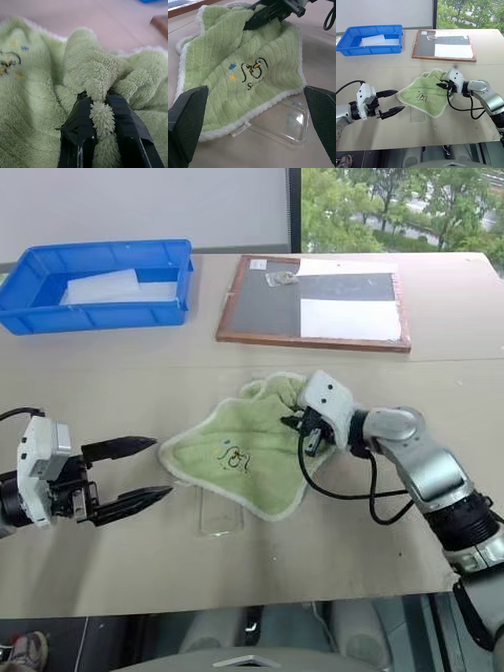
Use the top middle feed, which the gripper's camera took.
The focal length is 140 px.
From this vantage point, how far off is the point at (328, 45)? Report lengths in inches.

12.8 inches

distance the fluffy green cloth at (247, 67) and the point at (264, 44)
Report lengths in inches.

1.6 inches

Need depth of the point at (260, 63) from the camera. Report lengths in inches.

7.3 inches

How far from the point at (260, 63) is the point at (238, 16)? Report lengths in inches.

2.8 inches

